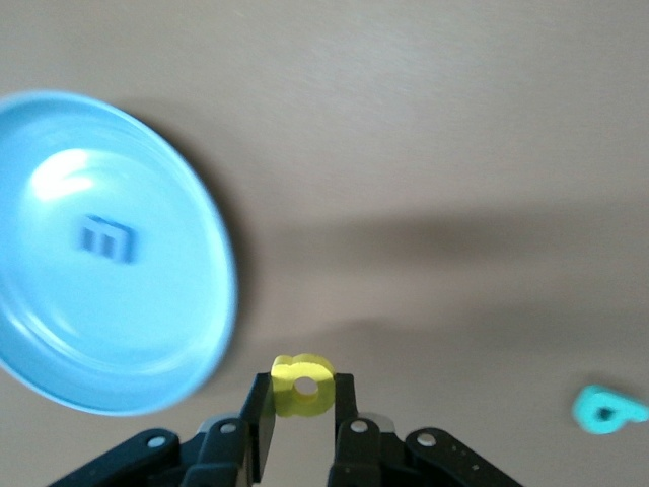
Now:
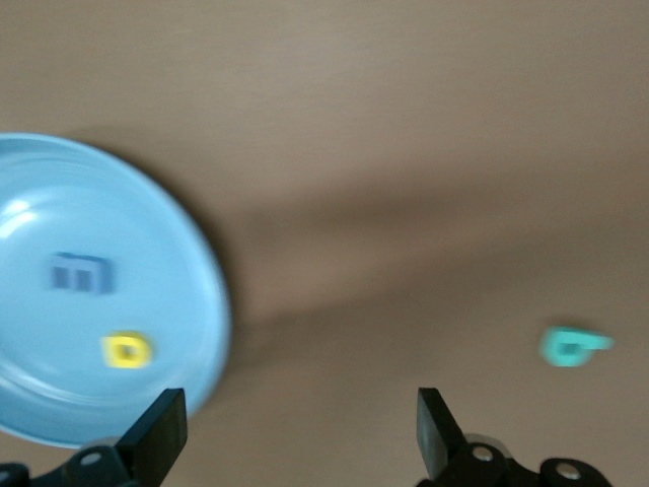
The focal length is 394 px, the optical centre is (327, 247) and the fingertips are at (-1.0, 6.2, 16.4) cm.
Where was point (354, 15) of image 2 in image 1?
[412, 14]
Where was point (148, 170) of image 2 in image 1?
[186, 152]
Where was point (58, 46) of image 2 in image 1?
[122, 12]
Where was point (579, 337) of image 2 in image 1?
[617, 402]
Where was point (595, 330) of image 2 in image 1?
[636, 398]
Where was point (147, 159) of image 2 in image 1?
[187, 139]
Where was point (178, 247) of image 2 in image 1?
[201, 230]
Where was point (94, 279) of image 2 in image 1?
[118, 247]
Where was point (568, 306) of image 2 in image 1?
[610, 366]
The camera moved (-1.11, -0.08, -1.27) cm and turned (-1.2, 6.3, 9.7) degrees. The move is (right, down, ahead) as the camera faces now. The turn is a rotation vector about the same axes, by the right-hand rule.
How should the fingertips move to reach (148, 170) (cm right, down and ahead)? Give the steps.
Same point in image 1: (186, 152)
Lens distortion: small
Corrected for the turn = (186, 152) rotated by (1.2, -6.3, -9.7) degrees = (118, 169)
Disparity in x = 118 - 148 = -30 px
Pixels from centre = 118 - 327 = -209 px
Depth = (focal length * move right - pixels from centre * move ahead) / disparity = (394 * (-1.11) - (-209) * (-1.27)) / (-30) = (-437.34 - 265.43) / (-30) = -702.77 / (-30) = 23.4 cm
Right of the camera = (x - centre x) * depth / focal length = (148 - 327) * 23.4 / 394 = -10.6 cm
Down from the camera = (y - centre y) * depth / focal length = (170 - 247) * 23.4 / 394 = -4.6 cm
Offset = (right, down, depth) - fingertips = (-10.6, -4.6, 23.4) - (-1.0, 6.2, 16.4) = (-9.6, -10.8, 7.0) cm
Would the fingertips close on that exact spot? no
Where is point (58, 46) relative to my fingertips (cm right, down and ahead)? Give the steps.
Same point in image 1: (122, 12)
Lens distortion: small
Corrected for the turn = (122, 12) rotated by (1.2, -6.3, -9.7) degrees = (18, 28)
Disparity in x = 18 - 58 = -40 px
Pixels from centre = 18 - 327 = -309 px
Depth = (focal length * move right - pixels from centre * move ahead) / disparity = (394 * (-1.11) - (-309) * (-1.27)) / (-40) = (-437.34 - 392.43) / (-40) = -829.77 / (-40) = 20.7 cm
Right of the camera: about -14.3 cm
Down from the camera: about -10.7 cm
Offset = (right, down, depth) - fingertips = (-14.3, -10.7, 20.7) - (-1.0, 6.2, 16.4) = (-13.3, -16.9, 4.3) cm
Would the fingertips close on that exact spot? no
